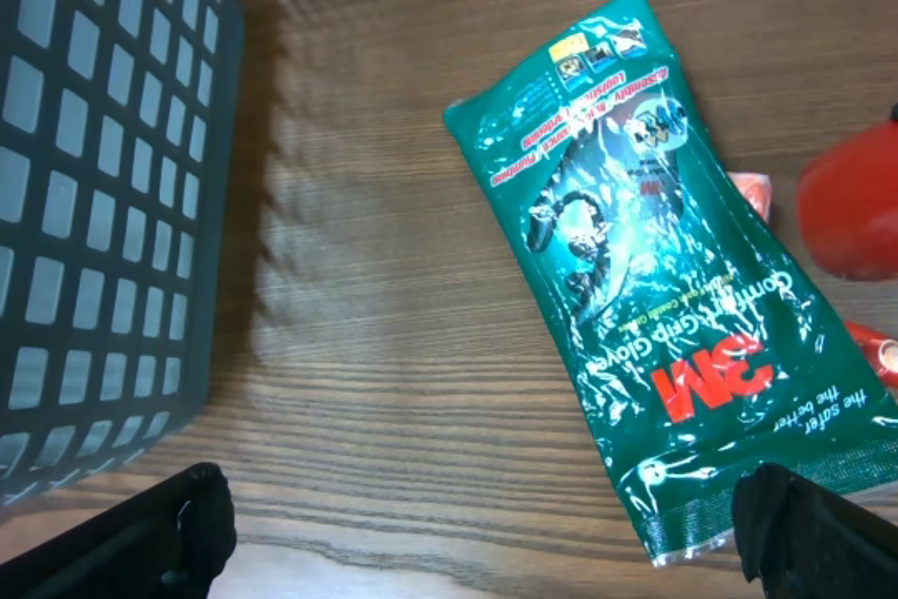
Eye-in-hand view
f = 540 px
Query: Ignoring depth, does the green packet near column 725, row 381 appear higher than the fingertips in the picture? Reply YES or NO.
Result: YES.
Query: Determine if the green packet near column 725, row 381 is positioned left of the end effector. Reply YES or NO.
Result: NO.
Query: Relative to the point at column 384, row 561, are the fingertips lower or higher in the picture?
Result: Higher.
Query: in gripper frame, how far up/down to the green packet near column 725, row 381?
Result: 84 mm down.
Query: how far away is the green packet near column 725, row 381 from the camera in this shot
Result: 272 mm.
